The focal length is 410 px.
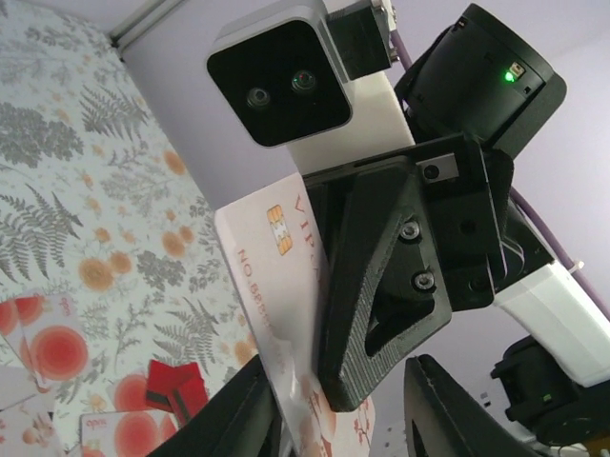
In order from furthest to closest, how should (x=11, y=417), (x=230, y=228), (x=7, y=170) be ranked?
(x=7, y=170) > (x=11, y=417) > (x=230, y=228)

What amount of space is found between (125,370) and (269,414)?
16.94 inches

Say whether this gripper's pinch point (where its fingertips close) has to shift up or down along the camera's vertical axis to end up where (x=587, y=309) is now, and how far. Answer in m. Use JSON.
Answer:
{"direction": "down", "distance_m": 0.029}

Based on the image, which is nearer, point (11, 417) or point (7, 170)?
point (11, 417)

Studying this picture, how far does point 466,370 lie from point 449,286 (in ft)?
2.334

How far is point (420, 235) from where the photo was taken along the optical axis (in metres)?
0.144

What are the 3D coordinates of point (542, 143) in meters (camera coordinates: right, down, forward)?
(0.385, -0.138, 0.635)

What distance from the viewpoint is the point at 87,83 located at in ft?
2.072

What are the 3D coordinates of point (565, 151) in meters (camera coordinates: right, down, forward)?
(0.420, -0.124, 0.630)

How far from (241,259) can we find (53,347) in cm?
40.5

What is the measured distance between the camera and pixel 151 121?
72.3 cm

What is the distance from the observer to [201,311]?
1.987 feet

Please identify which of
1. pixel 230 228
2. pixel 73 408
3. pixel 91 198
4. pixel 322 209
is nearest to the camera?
pixel 230 228

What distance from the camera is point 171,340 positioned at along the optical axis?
0.533 m

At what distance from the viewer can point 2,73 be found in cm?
51.1

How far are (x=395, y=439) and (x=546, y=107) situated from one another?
42.7 cm

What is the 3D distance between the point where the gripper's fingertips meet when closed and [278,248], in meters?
0.034

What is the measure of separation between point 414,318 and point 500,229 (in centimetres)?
5.9

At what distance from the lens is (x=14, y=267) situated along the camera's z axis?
1.356 feet

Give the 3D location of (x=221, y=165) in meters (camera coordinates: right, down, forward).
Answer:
(-0.157, -0.120, 0.799)

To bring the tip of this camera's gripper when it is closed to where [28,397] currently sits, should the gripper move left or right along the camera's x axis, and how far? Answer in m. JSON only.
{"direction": "left", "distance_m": 0.246}

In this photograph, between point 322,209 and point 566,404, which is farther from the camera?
point 566,404

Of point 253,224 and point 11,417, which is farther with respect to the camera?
point 11,417

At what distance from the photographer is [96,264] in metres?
0.494

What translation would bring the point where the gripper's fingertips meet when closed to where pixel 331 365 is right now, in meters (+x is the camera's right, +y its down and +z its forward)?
(-0.003, -0.001, 0.006)

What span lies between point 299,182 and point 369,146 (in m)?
0.062

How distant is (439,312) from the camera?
0.150 metres
